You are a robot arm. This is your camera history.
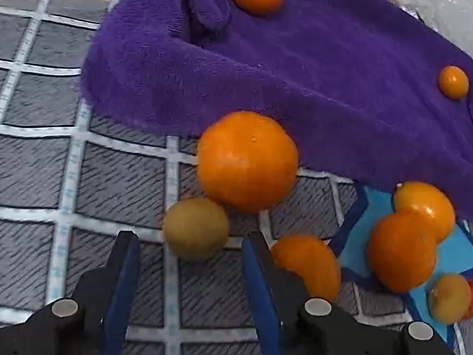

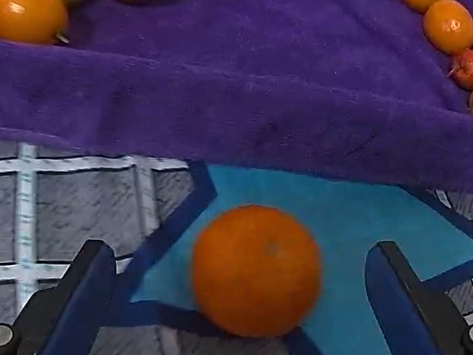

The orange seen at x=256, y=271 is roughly 37mm across.
